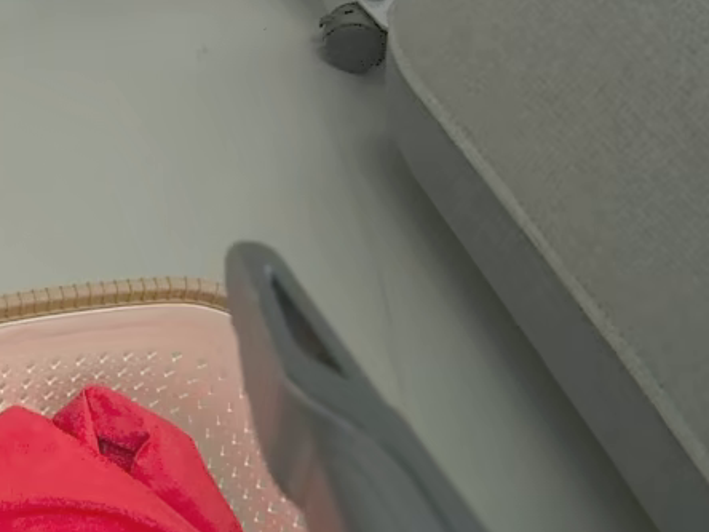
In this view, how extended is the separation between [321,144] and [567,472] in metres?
0.303

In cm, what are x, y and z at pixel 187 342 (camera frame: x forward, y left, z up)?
(37.7, 7.9, -3.8)

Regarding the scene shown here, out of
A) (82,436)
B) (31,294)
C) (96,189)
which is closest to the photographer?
(31,294)

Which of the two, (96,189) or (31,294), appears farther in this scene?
(96,189)

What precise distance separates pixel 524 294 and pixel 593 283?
0.066 metres

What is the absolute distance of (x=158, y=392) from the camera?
0.395m

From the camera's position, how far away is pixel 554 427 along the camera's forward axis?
0.612m

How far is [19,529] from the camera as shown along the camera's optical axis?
1.086ft

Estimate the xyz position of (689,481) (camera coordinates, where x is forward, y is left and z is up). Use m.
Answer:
(0.488, -0.170, -0.113)

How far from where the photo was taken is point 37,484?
1.101 feet

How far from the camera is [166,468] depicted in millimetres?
372

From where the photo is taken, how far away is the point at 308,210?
2.082 ft

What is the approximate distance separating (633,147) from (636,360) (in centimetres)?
11.5

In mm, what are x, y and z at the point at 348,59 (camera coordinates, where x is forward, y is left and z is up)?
(751, 4, 193)

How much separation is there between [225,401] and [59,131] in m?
0.291

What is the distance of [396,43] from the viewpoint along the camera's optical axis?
58.8 centimetres

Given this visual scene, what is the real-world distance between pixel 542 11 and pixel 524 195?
10.8 cm

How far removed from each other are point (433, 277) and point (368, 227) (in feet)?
0.201

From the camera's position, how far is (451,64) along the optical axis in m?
0.544

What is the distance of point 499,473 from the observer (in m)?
0.571

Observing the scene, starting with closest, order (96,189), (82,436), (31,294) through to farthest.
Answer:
(31,294) → (82,436) → (96,189)
